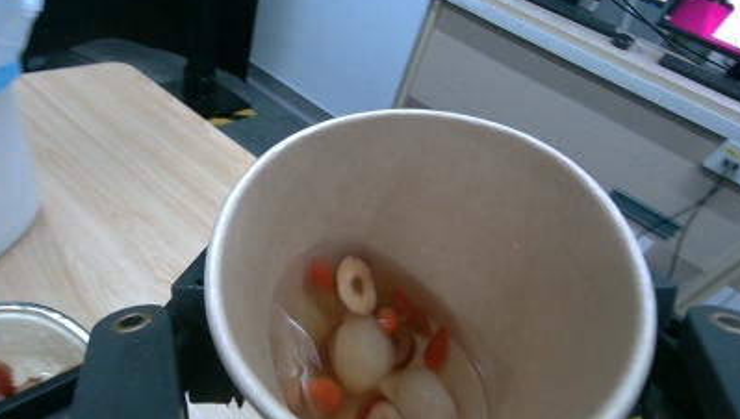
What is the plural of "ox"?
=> Oxen
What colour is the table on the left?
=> The table is a light wood colour.
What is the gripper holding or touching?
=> A large cup, it seems
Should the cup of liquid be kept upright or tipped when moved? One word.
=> Upright
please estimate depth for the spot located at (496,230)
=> 0.106 m
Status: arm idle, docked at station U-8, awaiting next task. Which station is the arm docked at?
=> U-8
